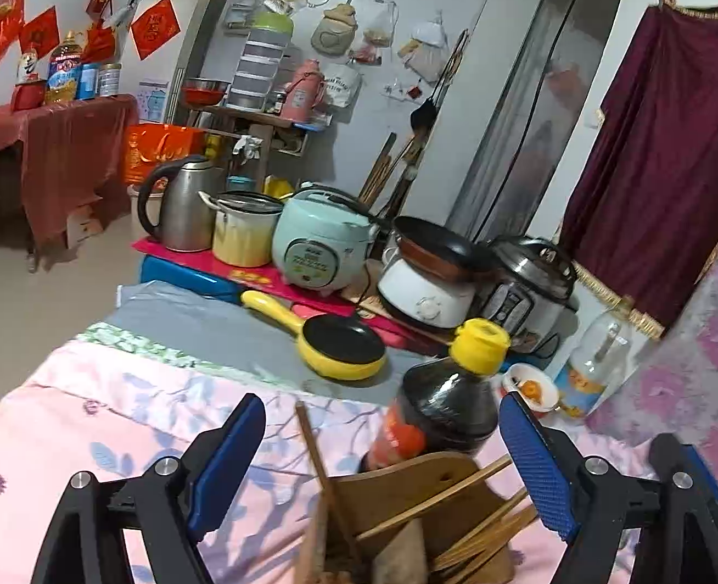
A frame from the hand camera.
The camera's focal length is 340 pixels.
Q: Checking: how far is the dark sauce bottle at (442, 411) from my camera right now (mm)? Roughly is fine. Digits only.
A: 193
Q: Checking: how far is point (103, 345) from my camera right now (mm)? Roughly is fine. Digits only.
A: 391
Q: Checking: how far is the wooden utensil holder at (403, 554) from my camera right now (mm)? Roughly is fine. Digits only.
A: 180
